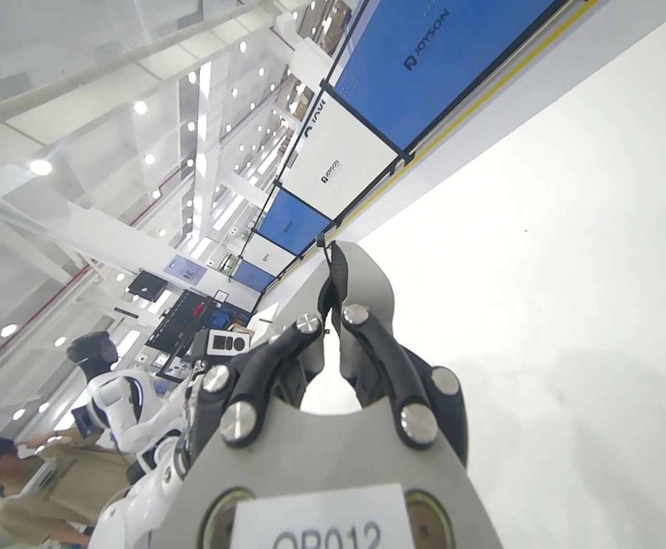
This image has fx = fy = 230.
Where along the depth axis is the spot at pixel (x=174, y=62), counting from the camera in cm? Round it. It's roughly 328 cm from the lens.
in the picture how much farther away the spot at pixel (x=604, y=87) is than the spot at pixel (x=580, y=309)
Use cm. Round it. The spot at pixel (x=604, y=87) is 9 cm farther back.
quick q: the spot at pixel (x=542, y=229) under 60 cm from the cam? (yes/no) yes
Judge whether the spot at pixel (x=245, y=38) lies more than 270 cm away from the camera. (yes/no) yes
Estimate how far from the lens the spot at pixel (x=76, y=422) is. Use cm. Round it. About 103 cm.
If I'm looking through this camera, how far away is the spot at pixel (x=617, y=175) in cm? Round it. 23 cm from the camera.
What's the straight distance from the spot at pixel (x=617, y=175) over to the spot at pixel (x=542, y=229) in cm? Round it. My estimate is 8 cm.
